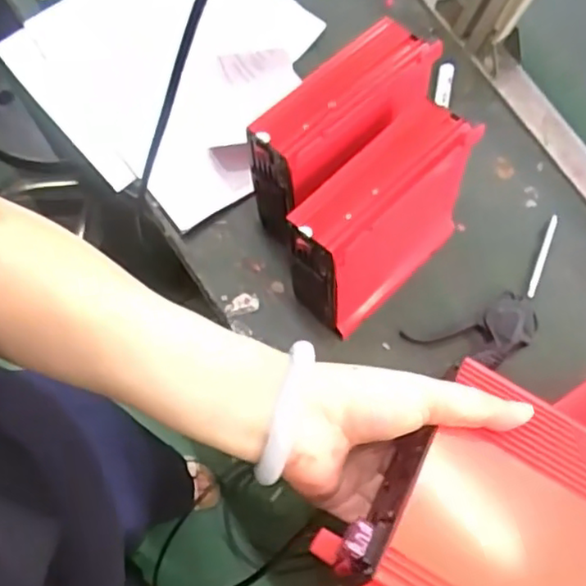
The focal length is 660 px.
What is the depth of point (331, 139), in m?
0.590
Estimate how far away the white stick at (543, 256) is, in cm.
67.7
